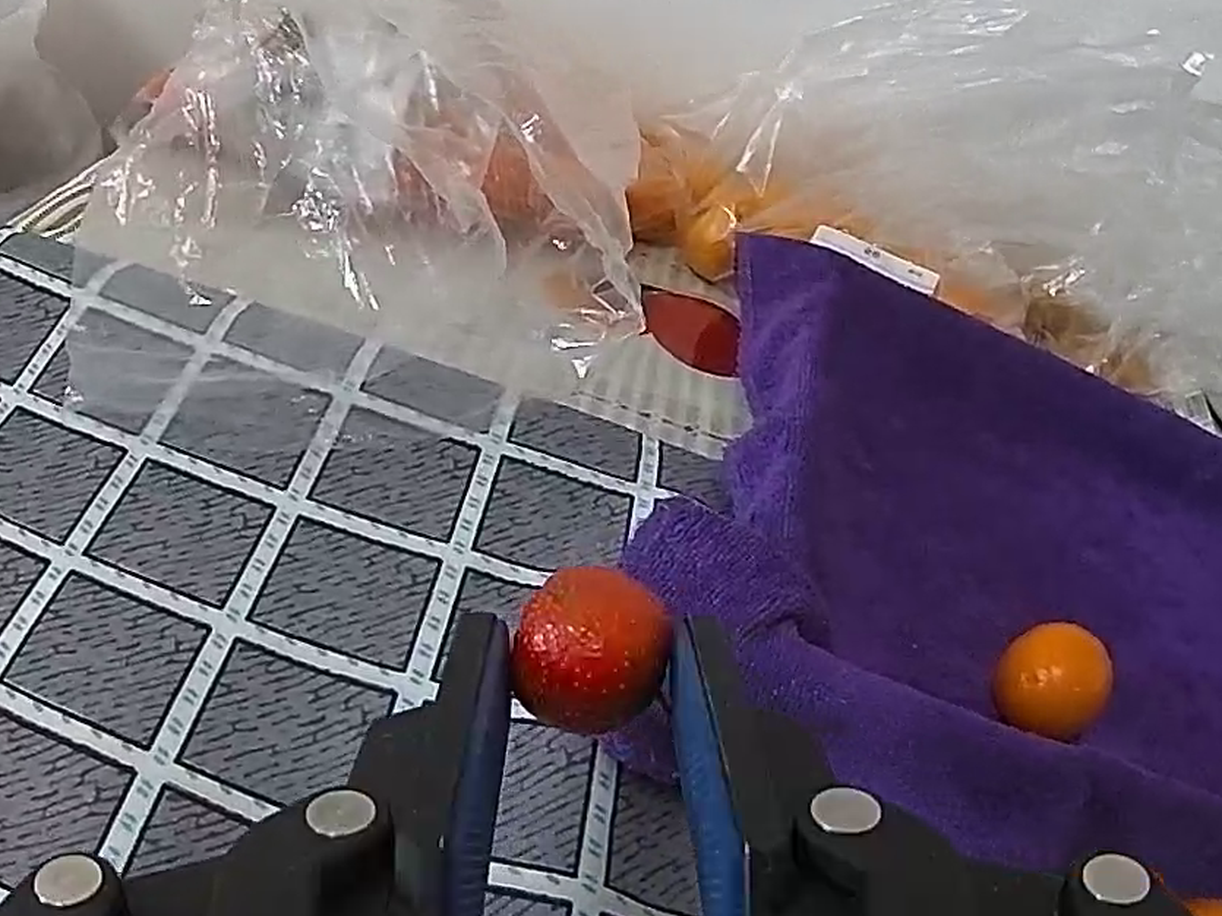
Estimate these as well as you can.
Please tell me whether the purple towel located at x=938, y=489 or the red fruit located at x=589, y=647 is farther from the camera.
The purple towel sits farther back.

